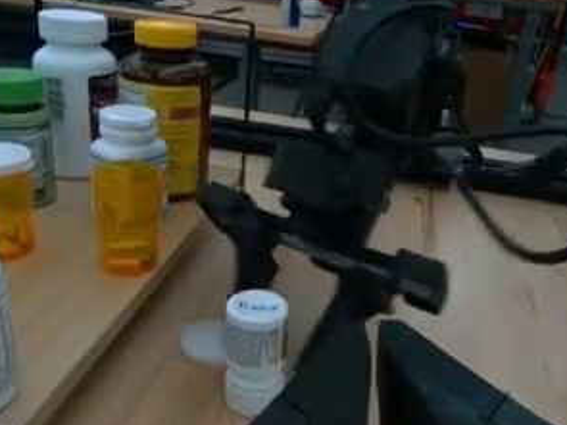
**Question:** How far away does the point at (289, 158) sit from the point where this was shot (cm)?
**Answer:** 38.0

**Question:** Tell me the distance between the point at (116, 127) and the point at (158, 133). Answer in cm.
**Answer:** 5.4

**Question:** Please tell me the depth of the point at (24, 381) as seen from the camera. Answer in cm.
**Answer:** 31.0

